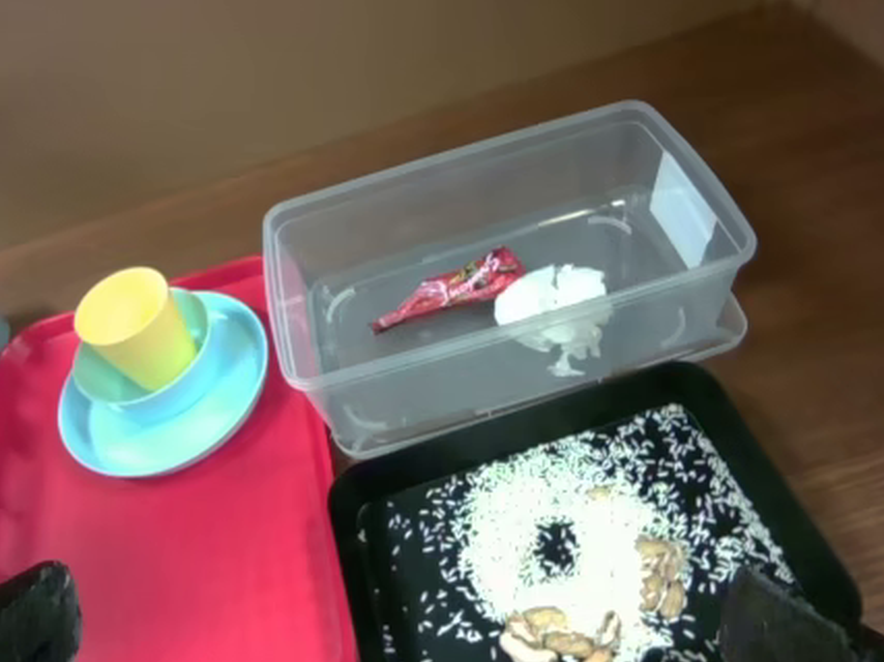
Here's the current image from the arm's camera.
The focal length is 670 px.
Looking down the gripper's axis, the fingertips are behind the black tray at (680, 383) by 34.2 cm.
Measured left/right from the fingertips, the black tray at (680, 383) sits 19.1 cm to the right.
